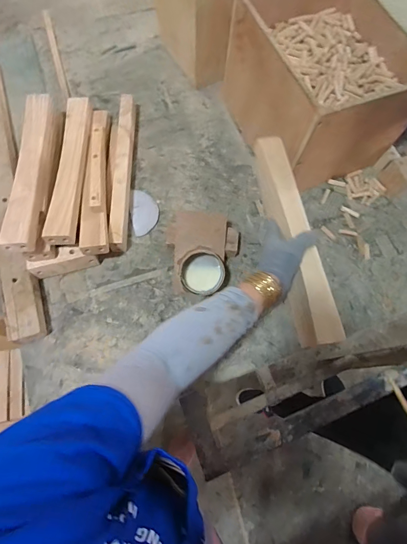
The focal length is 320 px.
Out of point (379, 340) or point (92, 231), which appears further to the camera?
point (379, 340)

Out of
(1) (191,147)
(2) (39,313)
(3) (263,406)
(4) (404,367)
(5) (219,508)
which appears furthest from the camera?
(5) (219,508)

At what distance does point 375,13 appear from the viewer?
658 millimetres

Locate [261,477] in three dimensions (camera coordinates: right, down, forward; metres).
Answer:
(0.231, 0.819, 1.275)

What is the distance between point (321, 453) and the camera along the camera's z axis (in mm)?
1278

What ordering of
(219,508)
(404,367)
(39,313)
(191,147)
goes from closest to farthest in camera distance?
(39,313)
(404,367)
(191,147)
(219,508)

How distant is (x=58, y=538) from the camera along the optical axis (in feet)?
0.532

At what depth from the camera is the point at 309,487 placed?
1257 mm

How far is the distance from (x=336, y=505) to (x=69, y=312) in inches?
50.31

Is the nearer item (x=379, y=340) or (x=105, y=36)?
(x=105, y=36)

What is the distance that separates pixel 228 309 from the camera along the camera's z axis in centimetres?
41.5

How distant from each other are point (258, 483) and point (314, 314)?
111.4cm

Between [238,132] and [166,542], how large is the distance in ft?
2.580

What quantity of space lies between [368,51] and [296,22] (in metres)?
0.167

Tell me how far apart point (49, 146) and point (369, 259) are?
715 mm

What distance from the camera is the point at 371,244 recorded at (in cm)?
70.0

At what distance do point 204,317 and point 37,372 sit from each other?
382mm

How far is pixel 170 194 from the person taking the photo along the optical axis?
0.717m

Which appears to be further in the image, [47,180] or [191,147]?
[191,147]

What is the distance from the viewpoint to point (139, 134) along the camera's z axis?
769 millimetres

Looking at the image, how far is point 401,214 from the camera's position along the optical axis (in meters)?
0.727

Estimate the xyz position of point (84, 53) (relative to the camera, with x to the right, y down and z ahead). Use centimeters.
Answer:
(-32.0, -58.7, 86.0)

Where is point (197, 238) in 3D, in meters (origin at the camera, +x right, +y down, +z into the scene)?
(-0.013, -0.066, 0.634)
